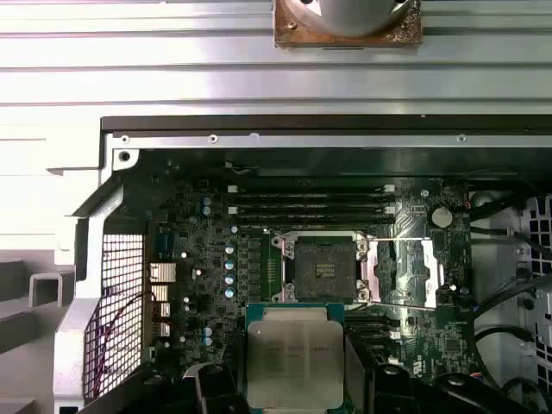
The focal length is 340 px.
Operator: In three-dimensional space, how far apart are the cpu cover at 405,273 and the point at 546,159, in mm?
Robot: Just about 147 mm.
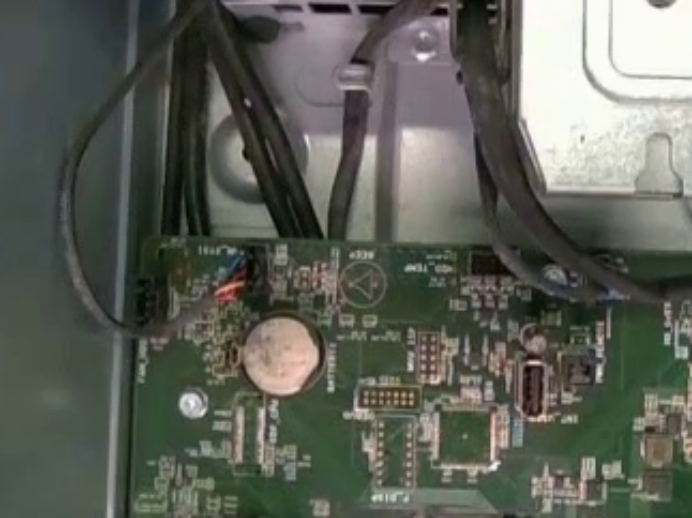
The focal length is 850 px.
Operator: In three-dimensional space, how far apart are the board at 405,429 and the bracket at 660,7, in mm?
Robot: Just about 130 mm.
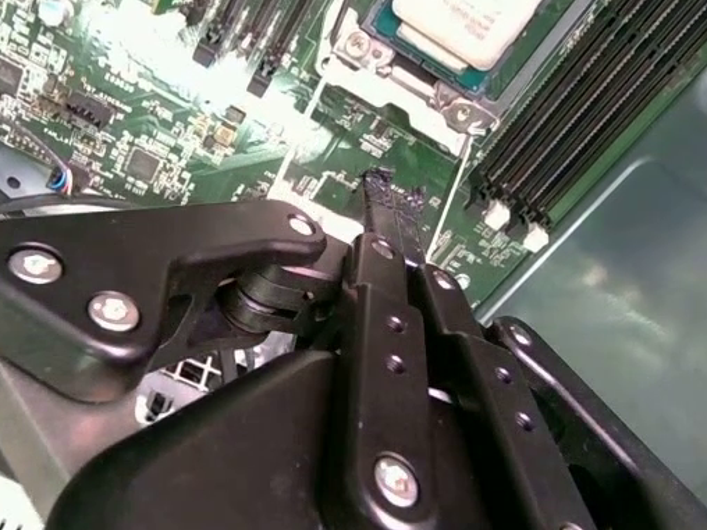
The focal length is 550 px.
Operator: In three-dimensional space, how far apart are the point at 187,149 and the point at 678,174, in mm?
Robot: Just about 183 mm.
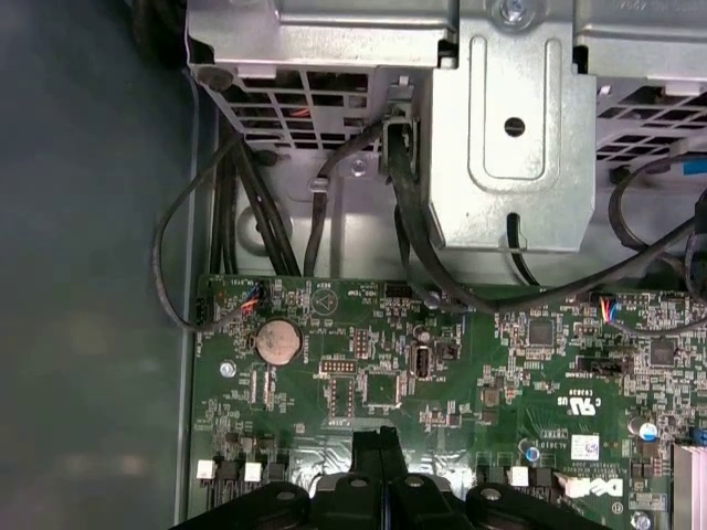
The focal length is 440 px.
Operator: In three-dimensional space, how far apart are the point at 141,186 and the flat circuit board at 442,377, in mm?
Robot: Just about 150 mm.
